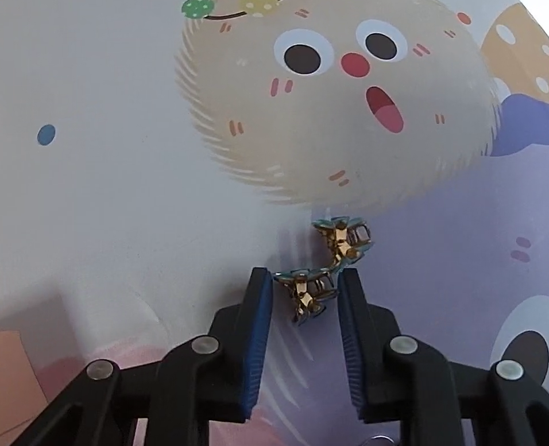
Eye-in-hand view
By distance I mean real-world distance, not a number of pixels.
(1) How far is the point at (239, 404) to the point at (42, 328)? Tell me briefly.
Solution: roughly 10.9 centimeters
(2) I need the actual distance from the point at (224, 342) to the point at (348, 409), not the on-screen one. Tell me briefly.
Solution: That's roughly 8.1 centimeters.
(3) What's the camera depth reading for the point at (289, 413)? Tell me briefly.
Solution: Estimated at 12.8 centimeters.
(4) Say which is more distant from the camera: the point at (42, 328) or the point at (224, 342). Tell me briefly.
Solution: The point at (42, 328) sits farther back.
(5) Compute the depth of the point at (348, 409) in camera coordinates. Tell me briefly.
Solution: Depth: 13.0 centimeters.
